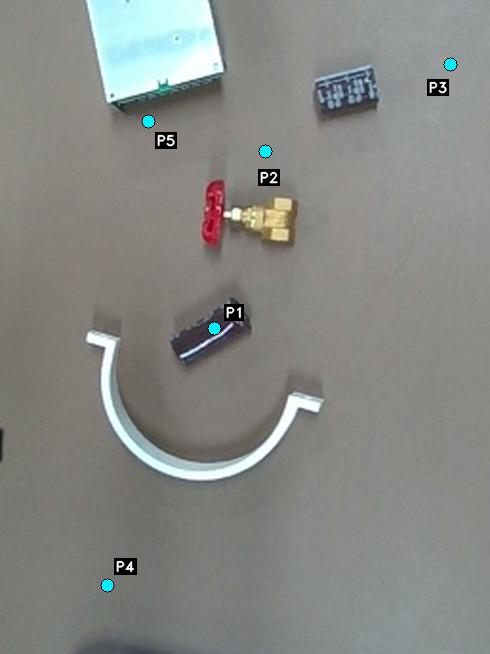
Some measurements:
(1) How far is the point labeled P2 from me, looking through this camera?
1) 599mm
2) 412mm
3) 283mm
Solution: 1)
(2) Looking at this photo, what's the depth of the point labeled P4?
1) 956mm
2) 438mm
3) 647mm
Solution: 3)
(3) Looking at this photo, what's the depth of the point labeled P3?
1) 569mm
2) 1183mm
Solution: 1)
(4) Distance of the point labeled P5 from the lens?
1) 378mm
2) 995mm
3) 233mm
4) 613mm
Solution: 4)
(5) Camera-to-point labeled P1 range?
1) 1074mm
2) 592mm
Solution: 2)
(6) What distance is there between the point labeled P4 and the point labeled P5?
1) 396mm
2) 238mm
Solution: 1)
